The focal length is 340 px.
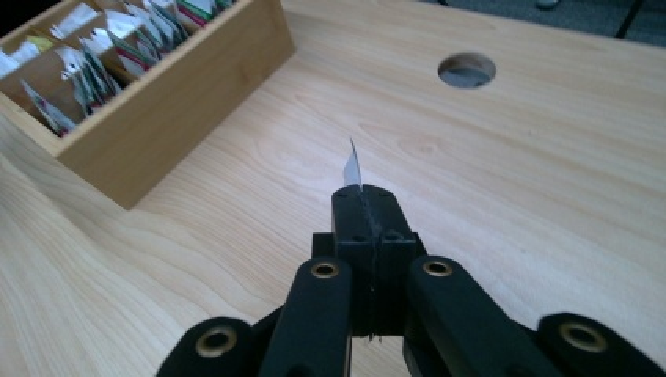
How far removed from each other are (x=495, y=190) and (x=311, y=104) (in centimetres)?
17.6

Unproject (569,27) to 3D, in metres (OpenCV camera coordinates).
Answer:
(0.895, -0.608, 1.280)

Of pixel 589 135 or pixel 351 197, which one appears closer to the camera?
pixel 351 197

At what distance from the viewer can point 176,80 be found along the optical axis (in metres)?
0.274

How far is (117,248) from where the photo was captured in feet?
0.881

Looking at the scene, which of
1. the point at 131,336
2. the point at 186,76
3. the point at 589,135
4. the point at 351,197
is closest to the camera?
the point at 351,197

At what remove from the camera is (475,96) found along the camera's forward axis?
11.35 inches

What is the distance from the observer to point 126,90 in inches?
10.00

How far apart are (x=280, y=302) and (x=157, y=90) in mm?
187

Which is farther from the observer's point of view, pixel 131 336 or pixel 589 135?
pixel 589 135

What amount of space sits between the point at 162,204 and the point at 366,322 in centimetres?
25.3

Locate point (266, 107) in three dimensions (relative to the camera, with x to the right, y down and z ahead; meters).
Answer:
(-0.064, -0.078, 0.329)

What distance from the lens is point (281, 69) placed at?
35.7 centimetres

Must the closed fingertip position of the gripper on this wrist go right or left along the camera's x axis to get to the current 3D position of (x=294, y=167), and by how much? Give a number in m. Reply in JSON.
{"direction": "left", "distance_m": 0.040}

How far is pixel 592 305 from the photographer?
0.190 m

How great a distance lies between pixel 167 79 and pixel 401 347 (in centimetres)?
25.6

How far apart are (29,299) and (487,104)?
39.2cm

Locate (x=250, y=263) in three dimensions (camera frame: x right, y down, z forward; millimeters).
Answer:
(-58, 53, 241)

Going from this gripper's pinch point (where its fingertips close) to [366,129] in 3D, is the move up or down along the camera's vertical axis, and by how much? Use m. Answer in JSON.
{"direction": "up", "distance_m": 0.056}

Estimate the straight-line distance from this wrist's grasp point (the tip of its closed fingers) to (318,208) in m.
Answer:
0.145

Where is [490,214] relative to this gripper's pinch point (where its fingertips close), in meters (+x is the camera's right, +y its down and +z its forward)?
(0.098, 0.011, 0.117)

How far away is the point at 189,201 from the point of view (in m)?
0.281

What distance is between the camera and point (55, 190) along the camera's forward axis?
0.318 m

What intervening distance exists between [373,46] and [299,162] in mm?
159

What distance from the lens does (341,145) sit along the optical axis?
28.6 centimetres

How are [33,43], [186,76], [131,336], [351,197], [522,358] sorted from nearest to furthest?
[522,358]
[351,197]
[131,336]
[186,76]
[33,43]

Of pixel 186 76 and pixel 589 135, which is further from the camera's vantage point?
pixel 186 76
